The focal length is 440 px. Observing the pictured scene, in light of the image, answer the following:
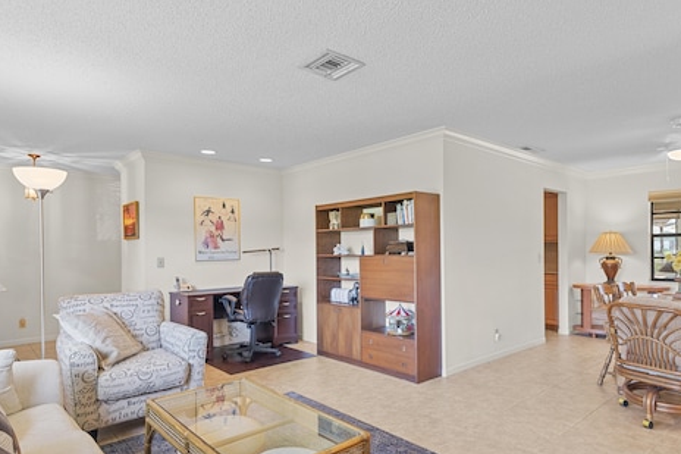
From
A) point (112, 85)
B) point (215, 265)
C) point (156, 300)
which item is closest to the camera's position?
point (112, 85)

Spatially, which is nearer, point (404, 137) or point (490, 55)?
point (490, 55)

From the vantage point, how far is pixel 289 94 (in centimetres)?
332

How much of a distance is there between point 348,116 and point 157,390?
2.60 meters

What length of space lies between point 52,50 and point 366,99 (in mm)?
1992

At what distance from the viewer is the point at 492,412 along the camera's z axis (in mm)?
3282

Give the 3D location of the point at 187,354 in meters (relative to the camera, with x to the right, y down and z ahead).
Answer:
(-1.13, 0.95, 3.24)

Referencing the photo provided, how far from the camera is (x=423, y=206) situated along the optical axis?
4.19 m

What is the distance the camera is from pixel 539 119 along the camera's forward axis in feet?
12.9

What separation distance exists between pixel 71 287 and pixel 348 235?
4.06 meters

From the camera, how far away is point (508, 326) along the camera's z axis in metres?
5.01

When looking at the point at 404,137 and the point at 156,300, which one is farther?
the point at 404,137

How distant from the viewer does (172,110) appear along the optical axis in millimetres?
3670

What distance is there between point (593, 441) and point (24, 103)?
4.68 metres

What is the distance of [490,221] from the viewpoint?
190 inches

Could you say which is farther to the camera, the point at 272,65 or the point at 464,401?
the point at 464,401

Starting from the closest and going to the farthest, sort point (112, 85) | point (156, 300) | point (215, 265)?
point (112, 85) → point (156, 300) → point (215, 265)

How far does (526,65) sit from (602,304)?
2225mm

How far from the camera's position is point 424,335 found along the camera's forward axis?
413cm

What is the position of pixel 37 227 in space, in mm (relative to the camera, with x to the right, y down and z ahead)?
(-4133, 13, 6142)

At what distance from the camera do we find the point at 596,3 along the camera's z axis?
2.13 metres

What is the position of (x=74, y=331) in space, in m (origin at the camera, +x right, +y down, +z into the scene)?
(-1.85, 0.73, 3.08)

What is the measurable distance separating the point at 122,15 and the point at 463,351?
156 inches
